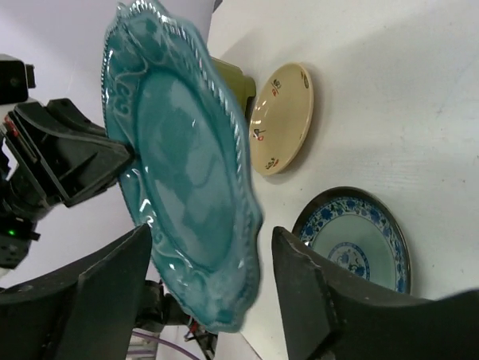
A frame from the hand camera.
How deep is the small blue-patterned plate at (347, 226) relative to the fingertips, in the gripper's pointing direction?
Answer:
0.083 metres.
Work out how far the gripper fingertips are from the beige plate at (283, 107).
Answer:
0.330 metres.
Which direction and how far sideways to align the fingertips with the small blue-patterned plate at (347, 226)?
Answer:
0.122 metres right.
